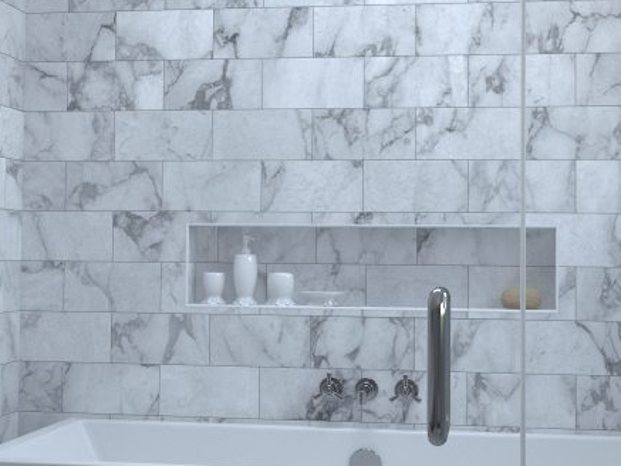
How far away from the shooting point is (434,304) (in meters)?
1.45

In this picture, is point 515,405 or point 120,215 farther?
point 120,215

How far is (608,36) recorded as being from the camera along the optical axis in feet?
20.0

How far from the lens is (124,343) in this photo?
5621 mm

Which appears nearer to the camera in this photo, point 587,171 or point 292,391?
point 292,391

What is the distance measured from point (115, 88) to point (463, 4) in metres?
1.75

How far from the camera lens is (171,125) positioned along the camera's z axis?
600 cm

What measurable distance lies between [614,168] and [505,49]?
78 centimetres

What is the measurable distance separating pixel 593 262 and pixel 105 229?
2.23 m

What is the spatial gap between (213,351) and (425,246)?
3.58 feet

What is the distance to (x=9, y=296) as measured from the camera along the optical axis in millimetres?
5683

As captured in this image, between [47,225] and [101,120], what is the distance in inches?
22.9

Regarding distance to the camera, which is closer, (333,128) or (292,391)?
(292,391)

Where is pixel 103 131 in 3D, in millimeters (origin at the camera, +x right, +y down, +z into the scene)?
(-998, -489, 6023)

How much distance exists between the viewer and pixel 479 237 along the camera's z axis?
584 centimetres

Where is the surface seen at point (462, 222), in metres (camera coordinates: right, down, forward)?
(0.69, -0.05, 5.76)

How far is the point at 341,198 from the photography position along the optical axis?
5820mm

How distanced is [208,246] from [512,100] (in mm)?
1596

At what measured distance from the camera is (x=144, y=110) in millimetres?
6047

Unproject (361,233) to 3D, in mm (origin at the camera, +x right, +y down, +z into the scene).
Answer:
(236, 2, 5850)

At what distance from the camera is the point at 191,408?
5.48 meters
